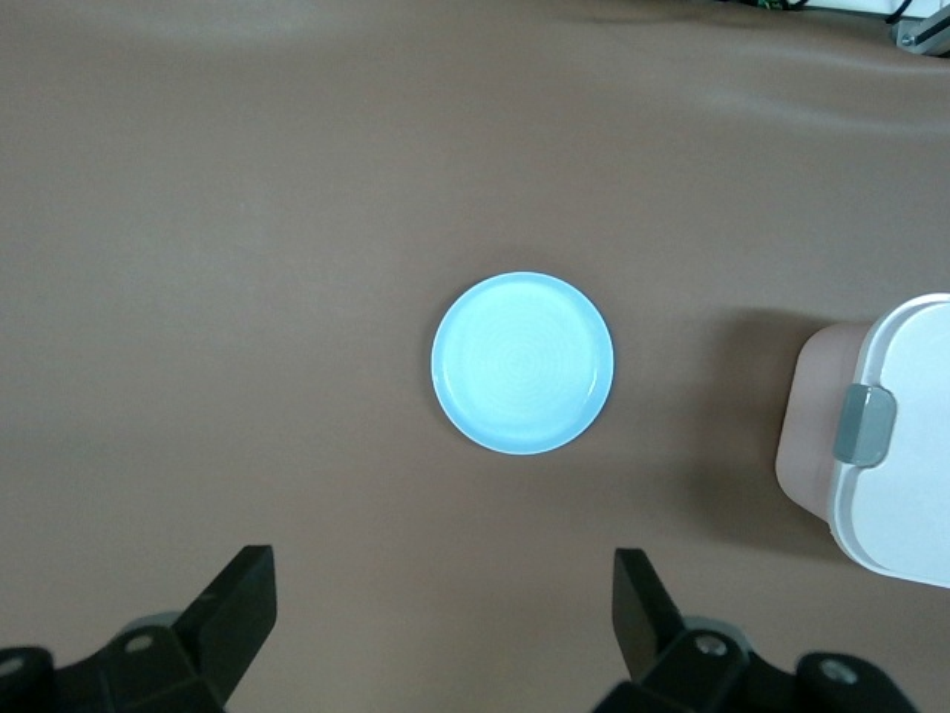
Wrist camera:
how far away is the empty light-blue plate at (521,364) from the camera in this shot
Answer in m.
0.598 m

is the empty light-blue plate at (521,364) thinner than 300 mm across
yes

